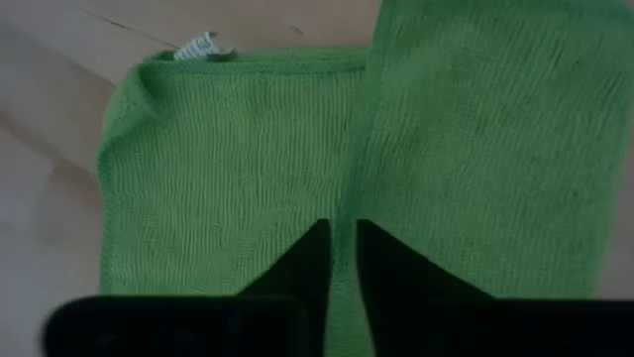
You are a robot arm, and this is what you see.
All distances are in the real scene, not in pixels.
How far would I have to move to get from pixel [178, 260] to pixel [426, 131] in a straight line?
approximately 12.0 cm

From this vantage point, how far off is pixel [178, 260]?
approximately 14.4 cm

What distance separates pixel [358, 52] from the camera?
approximately 12.7 cm

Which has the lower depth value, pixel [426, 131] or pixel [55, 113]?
pixel [426, 131]

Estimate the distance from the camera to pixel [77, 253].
approximately 15.9 cm

